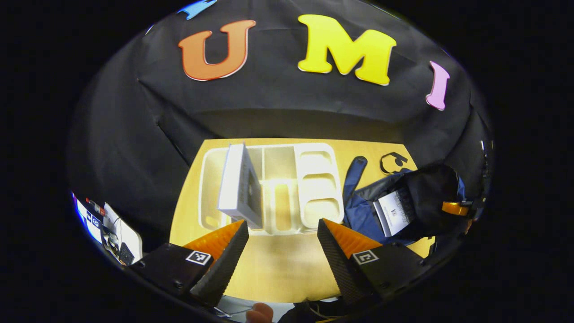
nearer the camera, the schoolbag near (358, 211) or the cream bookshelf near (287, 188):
schoolbag
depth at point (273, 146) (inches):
13.4
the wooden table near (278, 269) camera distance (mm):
286
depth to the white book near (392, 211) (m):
0.347
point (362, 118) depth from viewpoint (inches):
19.1
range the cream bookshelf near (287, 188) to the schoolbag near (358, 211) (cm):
24.3
